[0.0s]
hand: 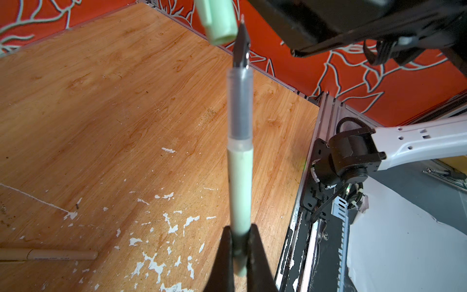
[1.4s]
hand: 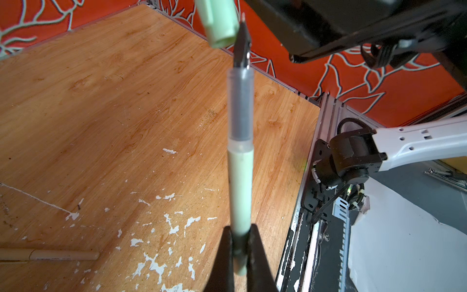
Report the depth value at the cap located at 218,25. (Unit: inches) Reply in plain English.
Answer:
Along the camera's viewing axis, the cap located at 218,25 is 2.3 inches out.
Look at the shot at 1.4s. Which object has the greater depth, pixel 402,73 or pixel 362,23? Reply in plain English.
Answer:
Comparing pixel 362,23 and pixel 402,73, the more distant object is pixel 402,73.
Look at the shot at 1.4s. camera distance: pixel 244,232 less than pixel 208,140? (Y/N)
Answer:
Y
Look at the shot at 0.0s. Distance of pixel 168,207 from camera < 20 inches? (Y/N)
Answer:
Y
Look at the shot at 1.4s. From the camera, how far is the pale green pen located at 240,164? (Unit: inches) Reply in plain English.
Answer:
The picture puts the pale green pen located at 240,164 at a depth of 2.8 inches.
